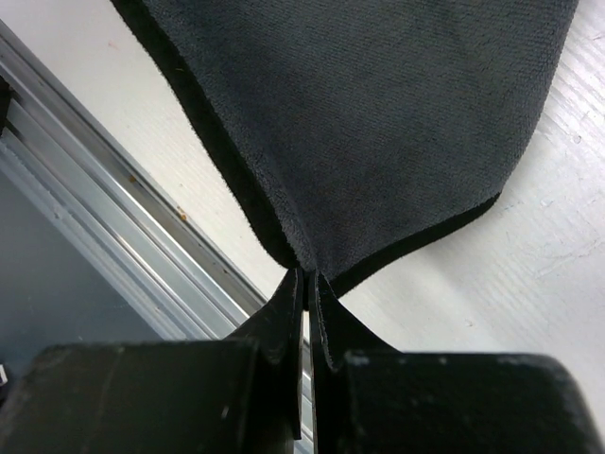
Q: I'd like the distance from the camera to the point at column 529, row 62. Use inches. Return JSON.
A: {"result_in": 6.2}
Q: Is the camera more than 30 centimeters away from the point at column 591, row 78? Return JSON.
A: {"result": false}
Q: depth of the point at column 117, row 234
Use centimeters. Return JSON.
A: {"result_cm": 30.1}
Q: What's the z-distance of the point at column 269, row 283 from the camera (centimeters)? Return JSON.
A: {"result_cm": 26.3}
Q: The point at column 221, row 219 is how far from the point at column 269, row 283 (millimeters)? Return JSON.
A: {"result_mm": 56}
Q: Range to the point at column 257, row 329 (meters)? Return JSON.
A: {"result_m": 0.085}
